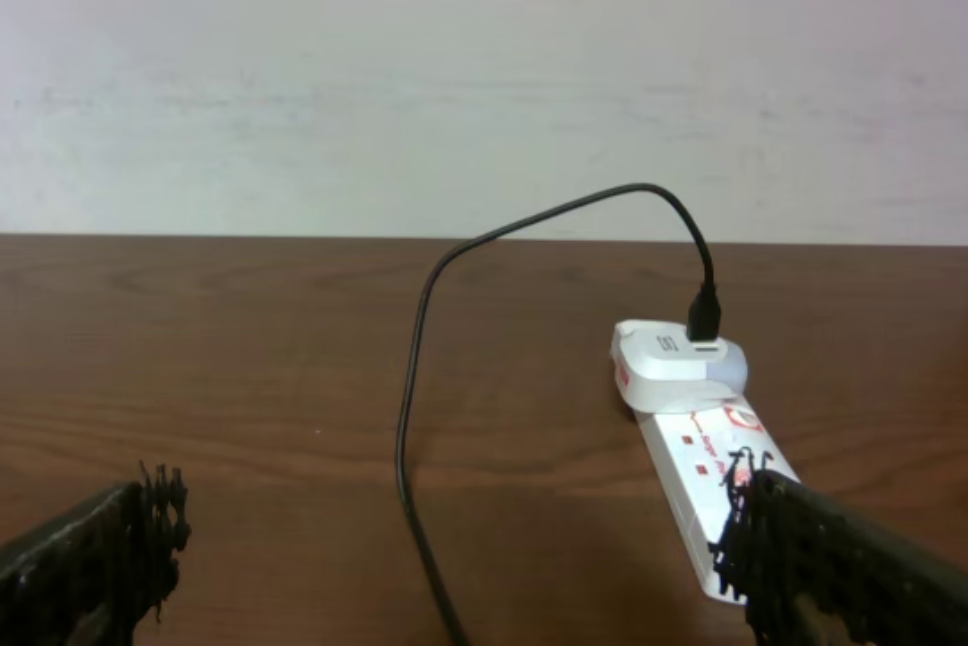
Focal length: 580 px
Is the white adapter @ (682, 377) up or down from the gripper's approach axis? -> Down.
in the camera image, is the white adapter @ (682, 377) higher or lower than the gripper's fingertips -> Higher.
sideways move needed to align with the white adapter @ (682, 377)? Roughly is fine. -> Right by 14 cm.
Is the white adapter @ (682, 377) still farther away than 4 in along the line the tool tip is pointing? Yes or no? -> Yes.
